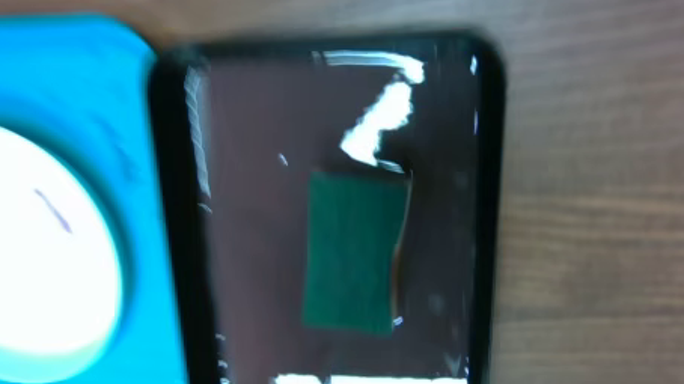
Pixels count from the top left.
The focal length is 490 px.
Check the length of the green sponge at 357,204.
8.9 cm
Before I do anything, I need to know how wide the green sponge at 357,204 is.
5.0 cm
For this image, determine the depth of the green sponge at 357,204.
26.8 cm
